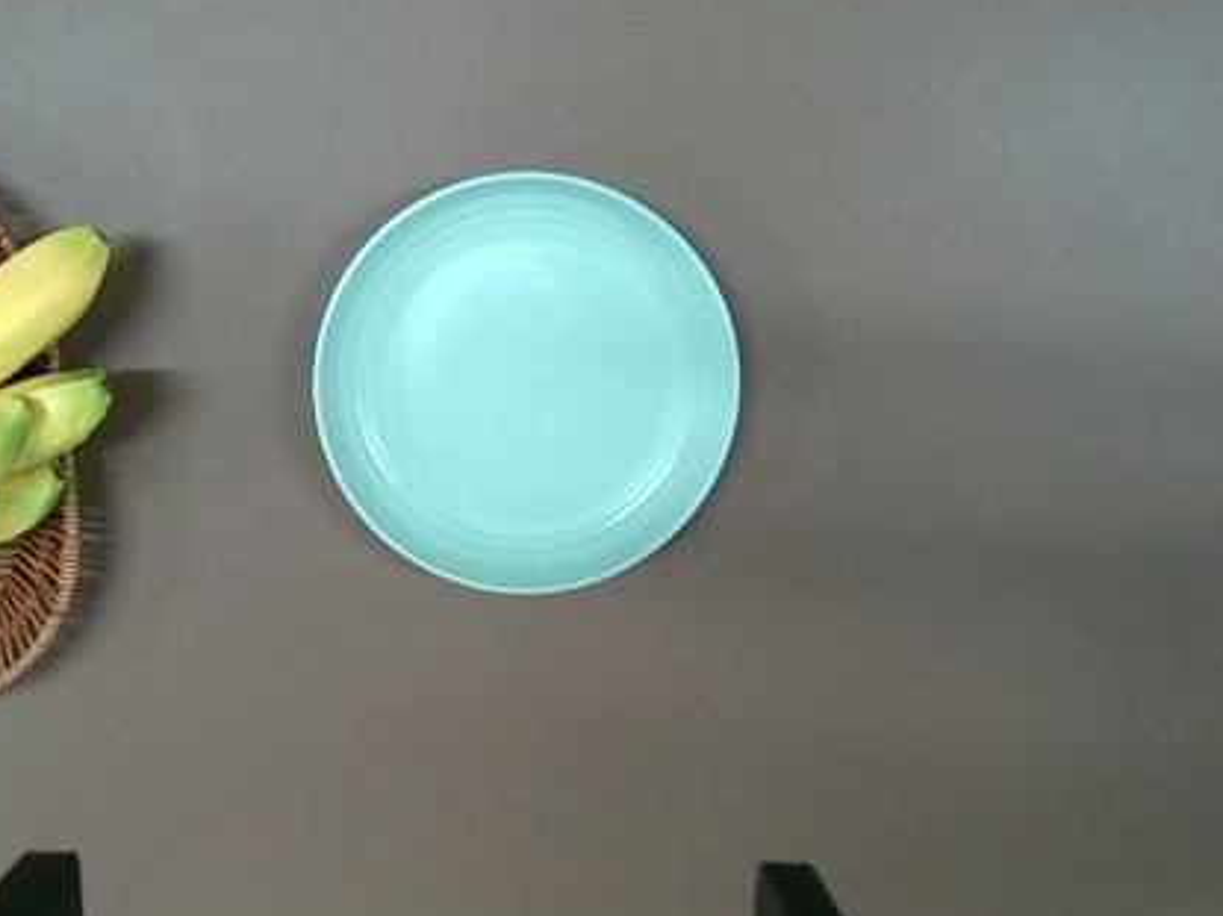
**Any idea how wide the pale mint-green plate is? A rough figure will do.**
200 mm

